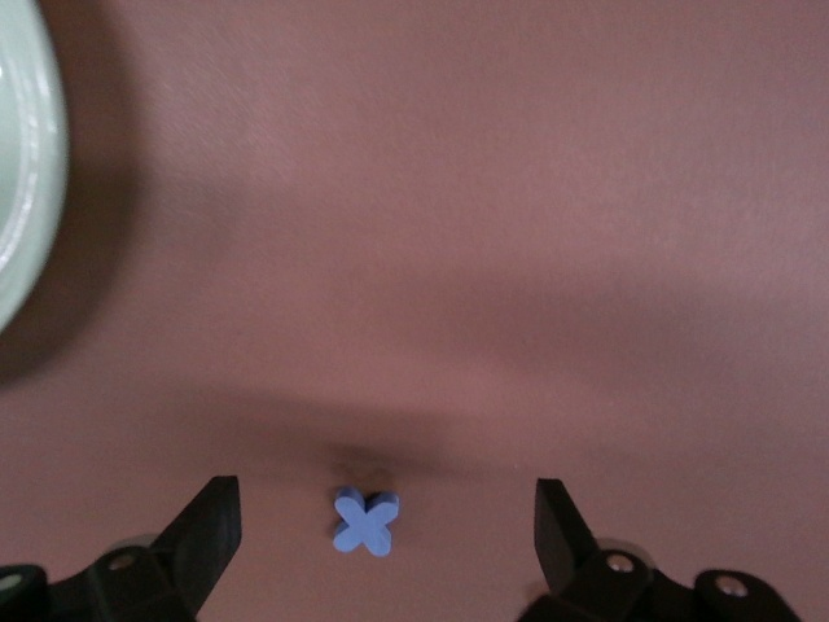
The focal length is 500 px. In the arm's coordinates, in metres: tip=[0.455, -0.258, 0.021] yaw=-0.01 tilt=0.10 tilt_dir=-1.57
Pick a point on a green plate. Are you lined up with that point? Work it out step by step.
Green plate: at (33, 117)
Spot straight below the gripper: (391, 463)
Gap right in the picture ≈ -0.099 m
Gap up in the picture ≈ 0.123 m
Picture right, in the arm's axes = (cos(yaw), sin(yaw)) = (cos(-0.01), sin(-0.01)) = (1.000, -0.010)
Picture up, in the arm's axes = (-sin(yaw), cos(yaw)) = (0.010, 1.000)
Move = gap right × picture right + gap up × picture up = -0.099 × (1.000, -0.010) + 0.123 × (0.010, 1.000) = (-0.098, 0.124) m
Target = tip + move = (0.455, -0.258) + (-0.098, 0.124) = (0.357, -0.134) m
Distance to move = √((-0.098)² + 0.124²) = 0.158 m
Lined up (within 0.02 m)? 0.158 ≥ 0.02, so no
